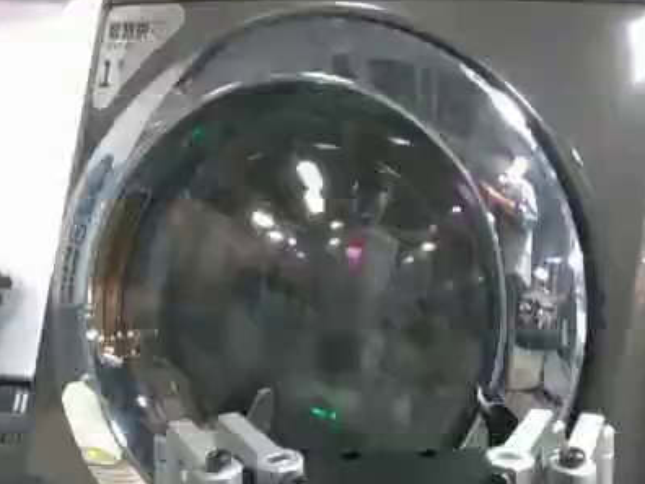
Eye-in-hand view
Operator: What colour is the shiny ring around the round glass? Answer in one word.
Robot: Silver
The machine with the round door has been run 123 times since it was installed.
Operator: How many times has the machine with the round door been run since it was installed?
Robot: It has been run 123 times since it was installed.
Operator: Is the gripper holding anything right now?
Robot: No, the gripper doesn't appear to be holding anything.
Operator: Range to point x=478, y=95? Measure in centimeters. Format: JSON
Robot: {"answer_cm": 46.3}
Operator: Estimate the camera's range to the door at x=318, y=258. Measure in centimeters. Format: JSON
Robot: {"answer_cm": 52.7}
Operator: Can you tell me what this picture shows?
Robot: A robot's gripper fingers are in front of a large round, dark glass door with a shiny rim on a grey machine, with lights and a person reflected in it.
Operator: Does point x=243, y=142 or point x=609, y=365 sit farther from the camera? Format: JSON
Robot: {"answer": "point x=243, y=142"}
